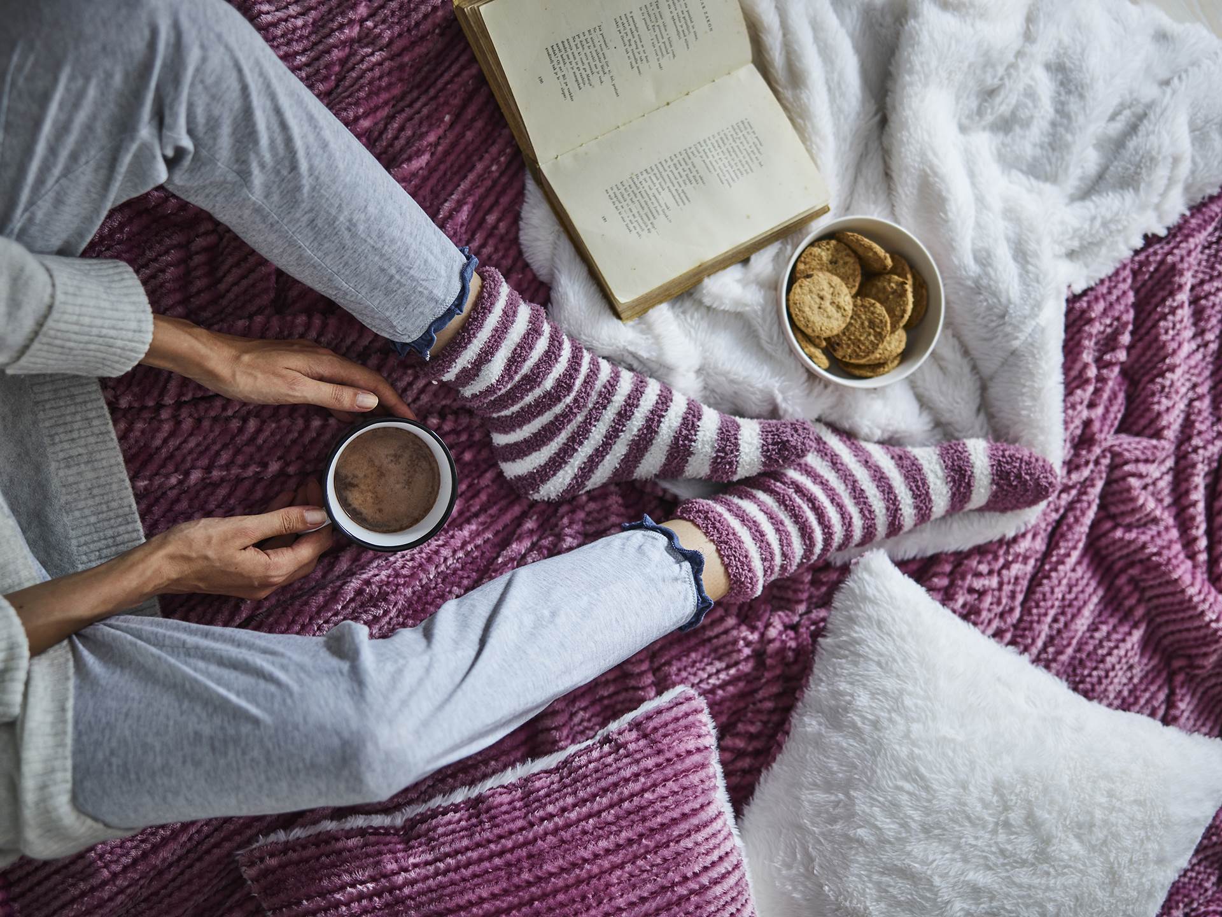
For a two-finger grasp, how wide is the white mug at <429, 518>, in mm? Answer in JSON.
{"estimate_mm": 85}
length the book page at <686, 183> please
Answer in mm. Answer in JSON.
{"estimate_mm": 165}
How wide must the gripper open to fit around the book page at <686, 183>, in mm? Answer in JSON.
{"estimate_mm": 109}
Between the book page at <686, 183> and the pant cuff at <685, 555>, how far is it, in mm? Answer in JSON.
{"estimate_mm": 258}
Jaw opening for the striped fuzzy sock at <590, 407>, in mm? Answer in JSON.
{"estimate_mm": 97}
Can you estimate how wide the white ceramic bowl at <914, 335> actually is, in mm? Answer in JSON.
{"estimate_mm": 117}
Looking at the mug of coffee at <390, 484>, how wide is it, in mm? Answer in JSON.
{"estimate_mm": 86}
